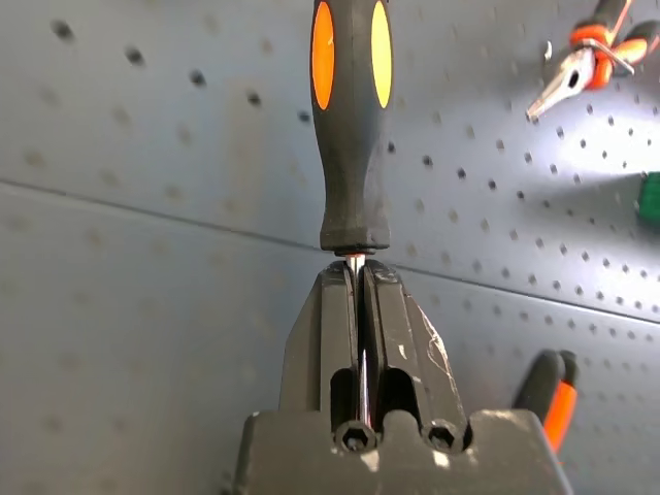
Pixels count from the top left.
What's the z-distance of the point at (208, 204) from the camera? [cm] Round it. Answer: 18 cm
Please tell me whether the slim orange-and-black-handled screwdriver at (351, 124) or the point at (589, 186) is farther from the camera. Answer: The point at (589, 186)
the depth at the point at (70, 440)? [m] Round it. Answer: 0.16 m
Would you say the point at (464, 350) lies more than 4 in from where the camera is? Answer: Yes
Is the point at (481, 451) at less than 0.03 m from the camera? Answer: No
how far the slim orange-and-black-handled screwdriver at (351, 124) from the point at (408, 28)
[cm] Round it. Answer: 14 cm
